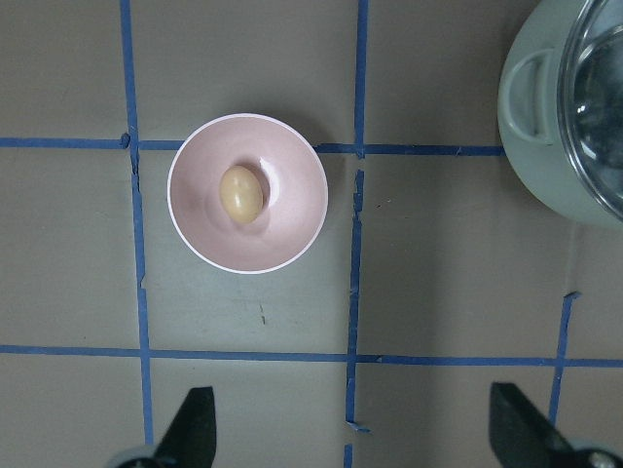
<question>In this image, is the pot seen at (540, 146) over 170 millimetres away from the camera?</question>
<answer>yes</answer>
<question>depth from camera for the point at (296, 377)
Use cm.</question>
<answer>Estimated at 52.5 centimetres.</answer>
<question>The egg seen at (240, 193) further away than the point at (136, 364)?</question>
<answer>no</answer>
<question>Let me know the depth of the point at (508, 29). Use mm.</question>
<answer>Its depth is about 447 millimetres.</answer>
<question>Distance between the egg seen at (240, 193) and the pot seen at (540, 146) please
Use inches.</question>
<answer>Somewhere around 10.6 inches.</answer>
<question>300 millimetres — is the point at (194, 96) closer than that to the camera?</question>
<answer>no</answer>
